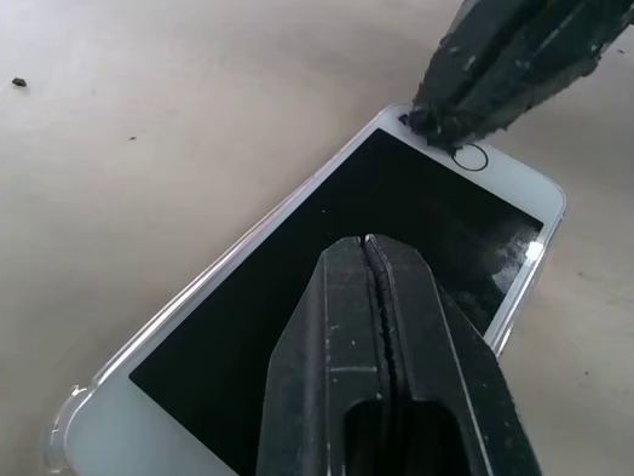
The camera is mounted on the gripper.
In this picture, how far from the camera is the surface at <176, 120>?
approximately 12.9 cm
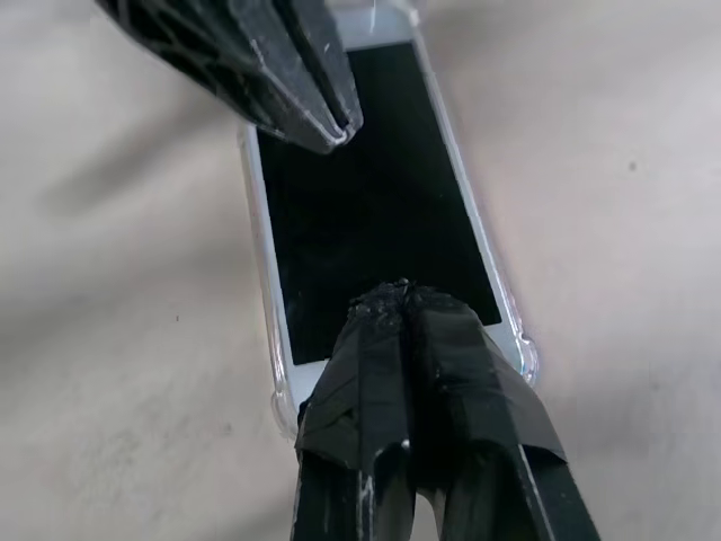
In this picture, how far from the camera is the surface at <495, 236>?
approximately 11.8 cm
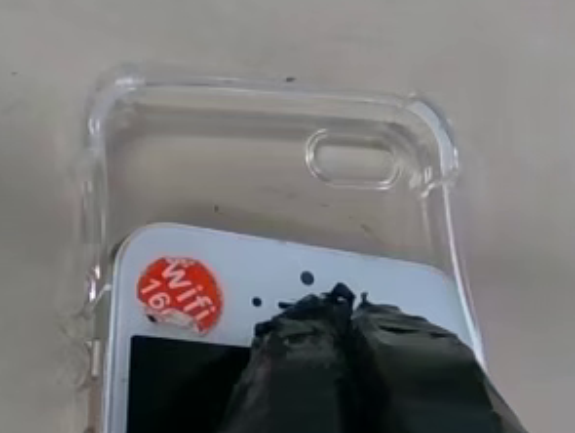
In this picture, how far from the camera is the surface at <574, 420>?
approximately 12.3 cm
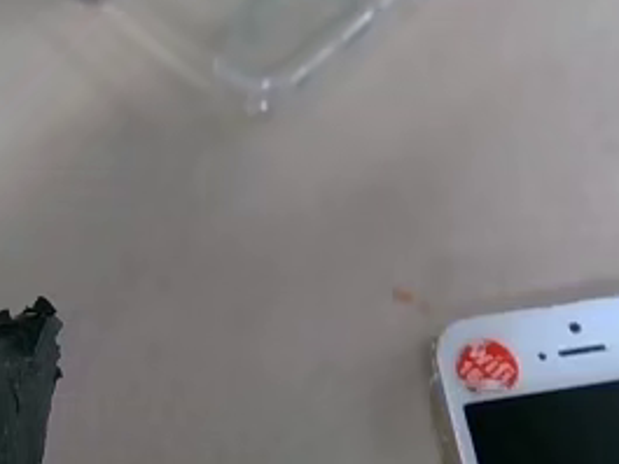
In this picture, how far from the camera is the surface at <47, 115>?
approximately 18.5 cm
